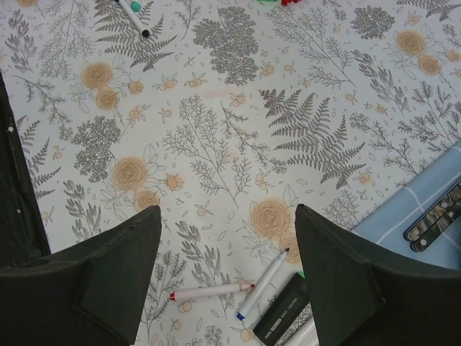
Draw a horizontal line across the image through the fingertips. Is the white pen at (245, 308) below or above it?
Below
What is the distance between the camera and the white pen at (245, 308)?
28.4cm
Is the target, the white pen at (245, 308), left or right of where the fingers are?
Right
